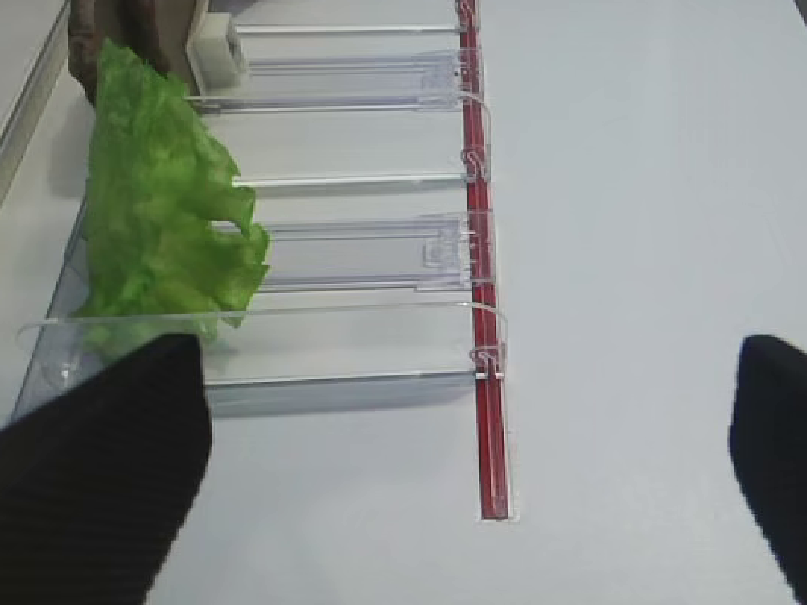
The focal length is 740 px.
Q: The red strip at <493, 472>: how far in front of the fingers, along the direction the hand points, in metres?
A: 0.129
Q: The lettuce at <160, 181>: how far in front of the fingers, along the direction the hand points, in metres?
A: 0.160
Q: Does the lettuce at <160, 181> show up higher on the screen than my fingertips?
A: yes
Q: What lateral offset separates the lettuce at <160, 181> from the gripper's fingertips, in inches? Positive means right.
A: -4.5
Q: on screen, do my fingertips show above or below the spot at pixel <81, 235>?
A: below
